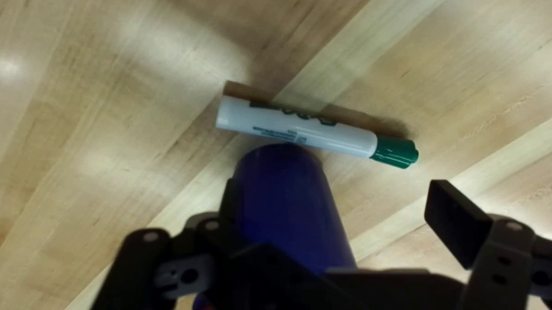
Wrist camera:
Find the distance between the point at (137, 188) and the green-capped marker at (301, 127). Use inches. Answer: approximately 5.1 in
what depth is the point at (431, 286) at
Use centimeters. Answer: approximately 8.9 cm
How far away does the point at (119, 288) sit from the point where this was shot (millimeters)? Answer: approximately 85 mm
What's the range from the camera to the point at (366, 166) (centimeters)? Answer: approximately 22.5 cm
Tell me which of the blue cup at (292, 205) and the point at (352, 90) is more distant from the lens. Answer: the point at (352, 90)
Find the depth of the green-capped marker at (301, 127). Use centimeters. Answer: approximately 18.7 cm
